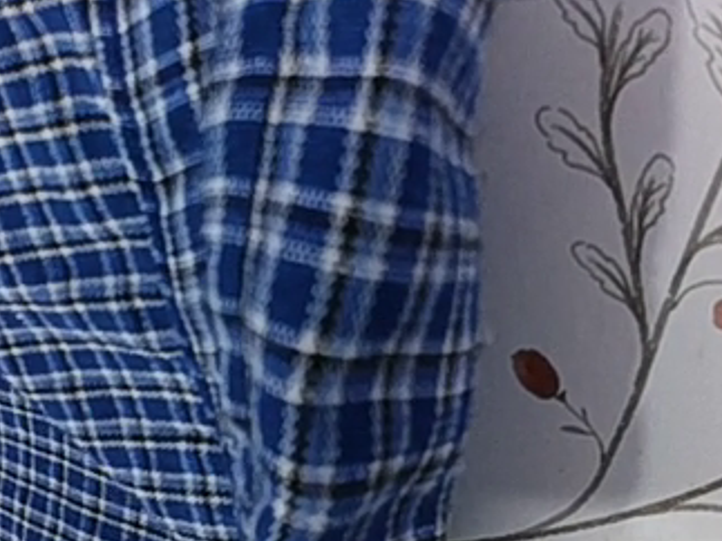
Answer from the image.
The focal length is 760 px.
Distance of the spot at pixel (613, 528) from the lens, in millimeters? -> 106 millimeters
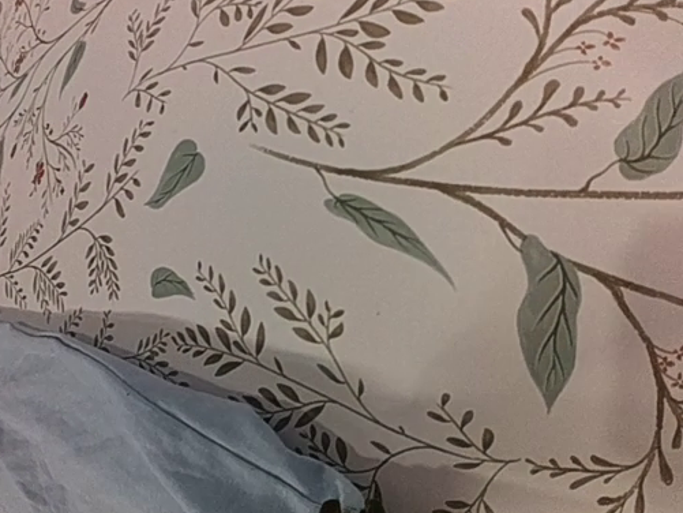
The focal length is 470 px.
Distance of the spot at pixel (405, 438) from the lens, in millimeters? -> 115 millimeters
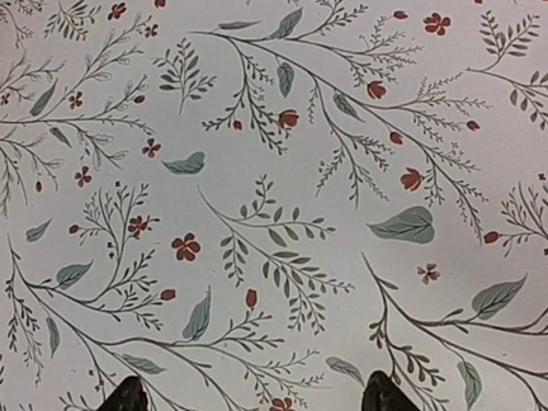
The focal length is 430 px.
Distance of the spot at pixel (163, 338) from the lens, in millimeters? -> 234 millimeters
